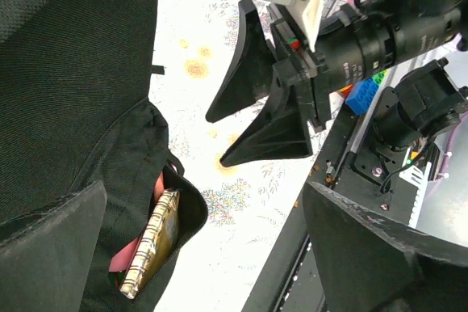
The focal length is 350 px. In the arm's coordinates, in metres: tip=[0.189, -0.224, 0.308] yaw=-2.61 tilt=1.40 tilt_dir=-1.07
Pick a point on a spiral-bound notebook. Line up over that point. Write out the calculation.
Spiral-bound notebook: at (160, 234)
Going straight down, the gripper lands at: (165, 268)
Gap right in the image: about -0.006 m
Gap up in the image: about 0.030 m
Image right, in the arm's axes = (cos(yaw), sin(yaw)) = (cos(-2.61), sin(-2.61)) = (-0.862, -0.507)
Image up, in the arm's axes = (-sin(yaw), cos(yaw)) = (0.507, -0.862)
Move = gap right * image right + gap up * image up = -0.006 * (-0.862, -0.507) + 0.030 * (0.507, -0.862) = (0.020, -0.023) m
Goal = tip + move = (0.189, -0.224) + (0.020, -0.023) = (0.209, -0.247) m
Distance to move = sqrt(0.020^2 + (-0.023)^2) = 0.030 m
Lined up already (within 0.02 m)? 0.030 >= 0.02, so no
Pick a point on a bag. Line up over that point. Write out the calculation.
Bag: at (15, 152)
Going straight down, the gripper lands at: (165, 268)
Gap right in the image: about -0.093 m
Gap up in the image: about 0.030 m
Image right, in the arm's axes = (cos(yaw), sin(yaw)) = (cos(-2.61), sin(-2.61)) = (-0.862, -0.507)
Image up, in the arm's axes = (-sin(yaw), cos(yaw)) = (0.507, -0.862)
Move = gap right * image right + gap up * image up = -0.093 * (-0.862, -0.507) + 0.030 * (0.507, -0.862) = (0.095, 0.021) m
Goal = tip + move = (0.189, -0.224) + (0.095, 0.021) = (0.284, -0.203) m
Distance to move = sqrt(0.095^2 + 0.021^2) = 0.097 m
Lined up already (within 0.02 m)? 0.097 >= 0.02, so no
